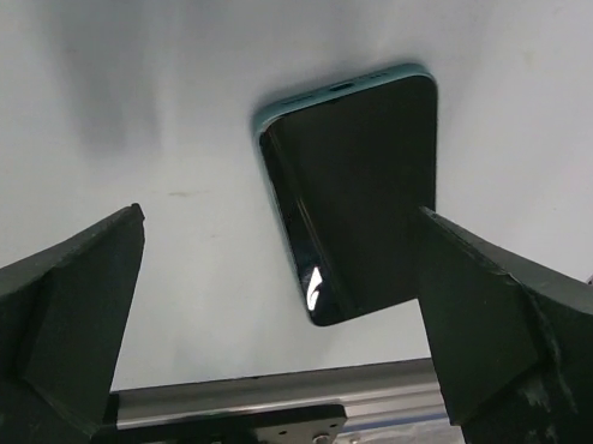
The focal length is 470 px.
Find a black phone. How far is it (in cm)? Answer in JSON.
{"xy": [346, 147], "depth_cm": 18.4}
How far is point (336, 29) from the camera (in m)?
0.158
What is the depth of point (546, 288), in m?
0.081
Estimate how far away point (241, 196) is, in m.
0.200
